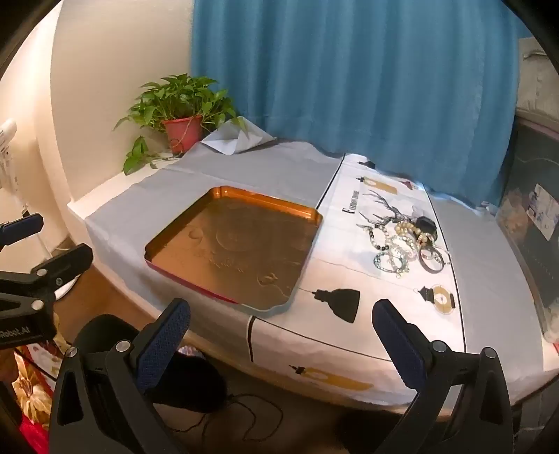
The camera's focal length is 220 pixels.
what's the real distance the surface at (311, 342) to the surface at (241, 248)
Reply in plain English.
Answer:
A straight line from the surface at (311, 342) to the surface at (241, 248) would be 7.2 inches long.
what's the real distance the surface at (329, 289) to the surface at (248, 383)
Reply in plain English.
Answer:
A straight line from the surface at (329, 289) to the surface at (248, 383) would be 21.5 inches long.
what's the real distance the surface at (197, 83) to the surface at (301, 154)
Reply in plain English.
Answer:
A straight line from the surface at (197, 83) to the surface at (301, 154) would be 18.0 inches long.
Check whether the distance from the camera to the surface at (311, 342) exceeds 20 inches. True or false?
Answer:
False.
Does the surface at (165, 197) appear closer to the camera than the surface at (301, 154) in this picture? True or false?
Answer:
True.
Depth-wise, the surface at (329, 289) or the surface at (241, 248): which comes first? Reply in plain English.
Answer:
Of the surface at (329, 289) and the surface at (241, 248), the one in front from the camera's view is the surface at (329, 289).
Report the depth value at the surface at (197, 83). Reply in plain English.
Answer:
The distance between the lens and the surface at (197, 83) is 22.0 inches.
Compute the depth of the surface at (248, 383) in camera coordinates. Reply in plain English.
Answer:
The depth of the surface at (248, 383) is 23.3 inches.
